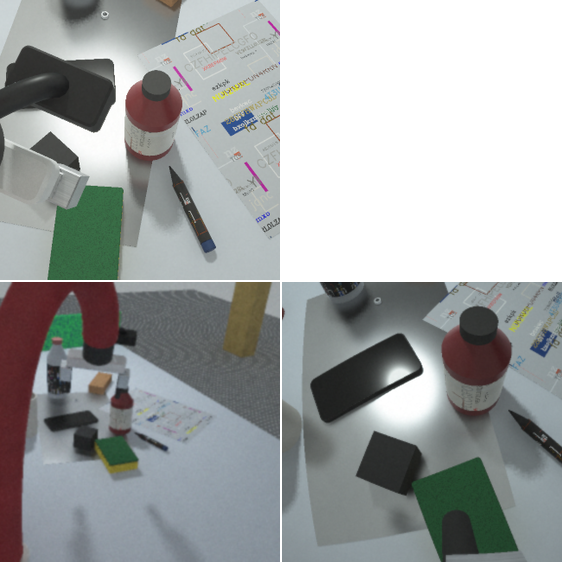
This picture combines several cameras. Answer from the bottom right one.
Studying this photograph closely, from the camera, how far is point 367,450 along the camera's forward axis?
0.880 feet

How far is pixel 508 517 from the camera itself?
26.4 cm

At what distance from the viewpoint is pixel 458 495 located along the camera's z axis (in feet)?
0.826

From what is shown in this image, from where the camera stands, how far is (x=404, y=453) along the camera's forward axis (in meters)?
0.262

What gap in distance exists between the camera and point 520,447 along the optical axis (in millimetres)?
286

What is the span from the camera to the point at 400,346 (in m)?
0.339

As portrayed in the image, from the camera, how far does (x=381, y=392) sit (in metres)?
0.326

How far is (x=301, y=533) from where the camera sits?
28.8 centimetres

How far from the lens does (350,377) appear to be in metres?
0.334
